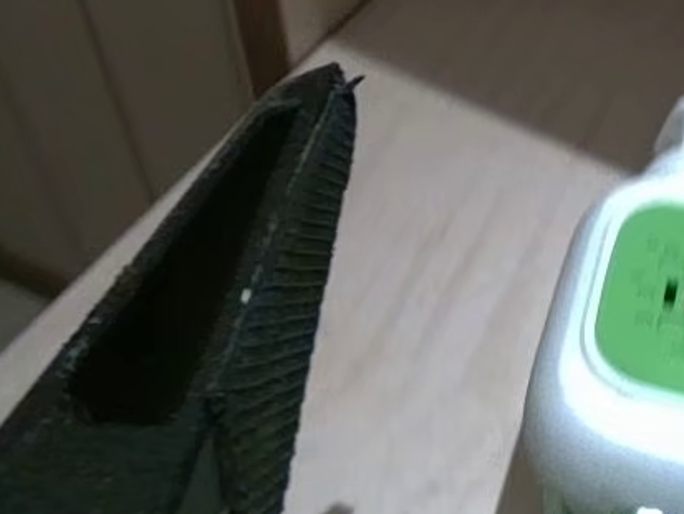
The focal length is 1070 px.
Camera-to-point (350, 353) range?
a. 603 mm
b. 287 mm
b.
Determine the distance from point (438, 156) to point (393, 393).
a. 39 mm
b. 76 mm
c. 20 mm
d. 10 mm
b.
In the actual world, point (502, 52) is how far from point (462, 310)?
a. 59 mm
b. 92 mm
b.
